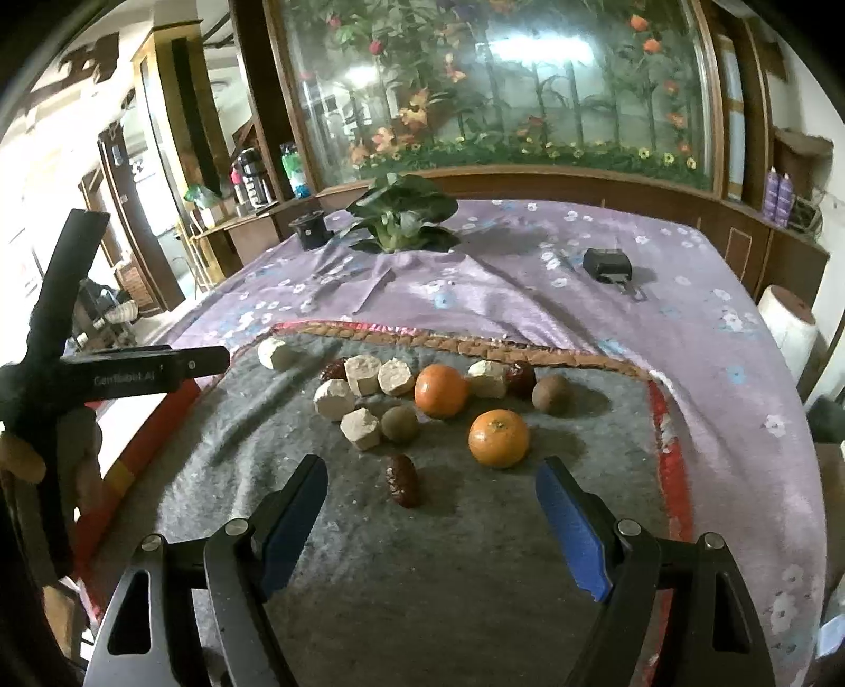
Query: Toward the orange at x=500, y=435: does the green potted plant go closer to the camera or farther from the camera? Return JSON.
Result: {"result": "closer"}
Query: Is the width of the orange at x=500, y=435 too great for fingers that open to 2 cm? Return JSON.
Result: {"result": true}
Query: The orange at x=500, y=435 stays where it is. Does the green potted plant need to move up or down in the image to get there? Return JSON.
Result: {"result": "down"}
